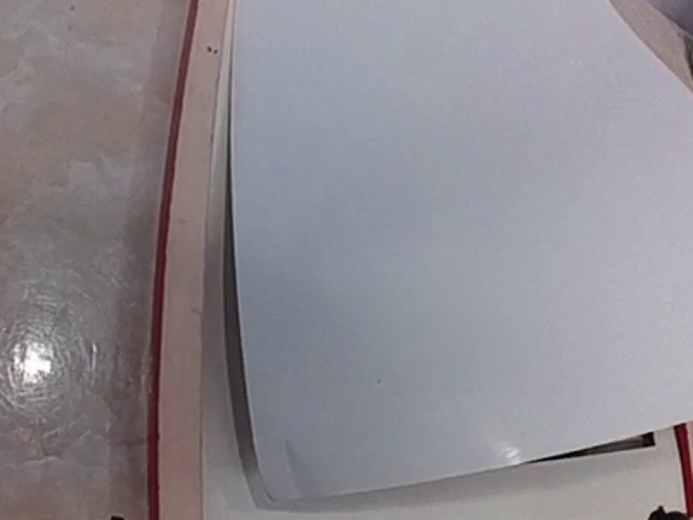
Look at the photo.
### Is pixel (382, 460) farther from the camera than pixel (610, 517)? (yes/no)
no

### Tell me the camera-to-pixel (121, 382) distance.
It's 21.4 cm away.

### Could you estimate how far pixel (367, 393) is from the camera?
That's 22.3 cm.

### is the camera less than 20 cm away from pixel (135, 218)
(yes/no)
no

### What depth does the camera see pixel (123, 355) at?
Close to 21.8 cm.

